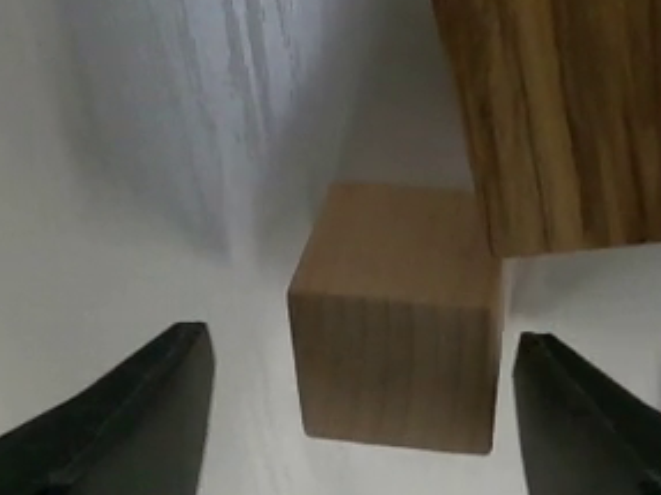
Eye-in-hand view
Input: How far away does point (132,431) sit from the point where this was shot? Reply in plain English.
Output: From where the picture was taken, point (132,431) is about 4.1in away.
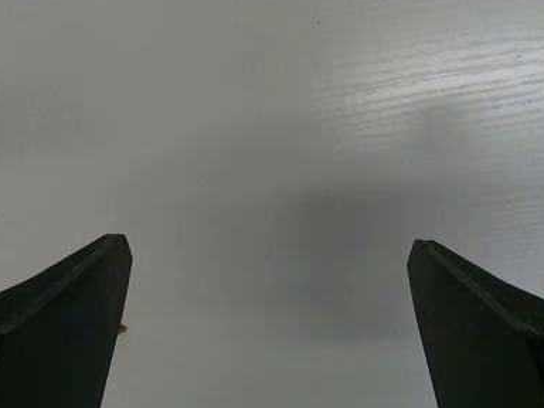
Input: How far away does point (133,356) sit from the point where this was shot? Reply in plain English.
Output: From where the picture was taken, point (133,356) is about 14.3in away.
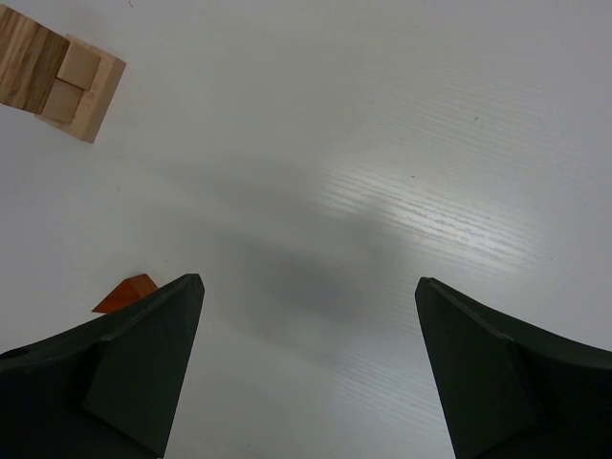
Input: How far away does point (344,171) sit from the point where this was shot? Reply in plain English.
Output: From where the picture was taken, point (344,171) is about 11.5in away.
